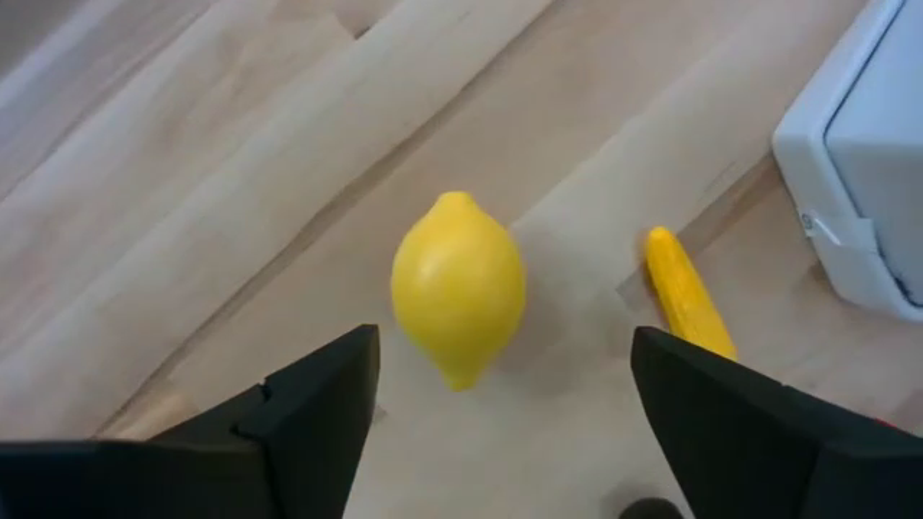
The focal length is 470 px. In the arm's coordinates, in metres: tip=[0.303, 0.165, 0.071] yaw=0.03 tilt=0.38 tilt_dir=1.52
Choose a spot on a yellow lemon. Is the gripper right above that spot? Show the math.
Yellow lemon: pixel (459, 271)
Where the gripper would land: (496, 330)
Offset right in the picture ≈ -0.011 m
Offset up in the picture ≈ 0.017 m
Picture right, in the arm's axes = (cos(yaw), sin(yaw)) = (cos(0.03), sin(0.03)) = (1.000, 0.030)
Picture up, in the arm's axes = (-sin(yaw), cos(yaw)) = (-0.030, 1.000)
Move = offset right × picture right + offset up × picture up = -0.011 × (1.000, 0.030) + 0.017 × (-0.030, 1.000) = (-0.012, 0.017) m
New position = tip + move = (0.303, 0.165) + (-0.012, 0.017) = (0.291, 0.182) m
Length of the move = √((-0.012)² + 0.017²) = 0.021 m
Lined up (within 0.02 m)? 0.021 ≥ 0.02, so no
